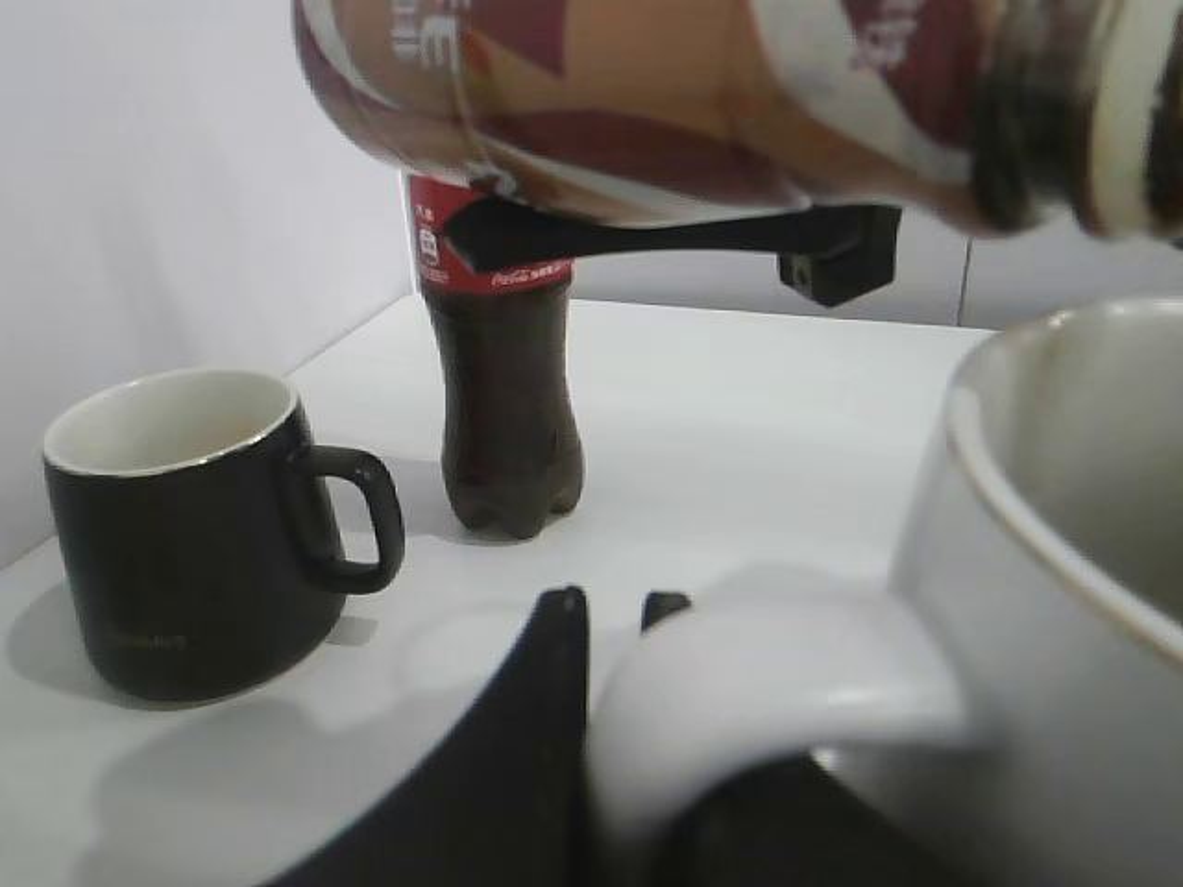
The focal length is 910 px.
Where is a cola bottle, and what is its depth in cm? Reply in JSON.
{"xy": [501, 370], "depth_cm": 35.6}
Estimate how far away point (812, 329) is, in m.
0.590
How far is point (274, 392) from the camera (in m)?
0.330
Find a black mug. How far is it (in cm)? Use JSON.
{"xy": [176, 536], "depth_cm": 28.3}
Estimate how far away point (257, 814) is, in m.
0.265
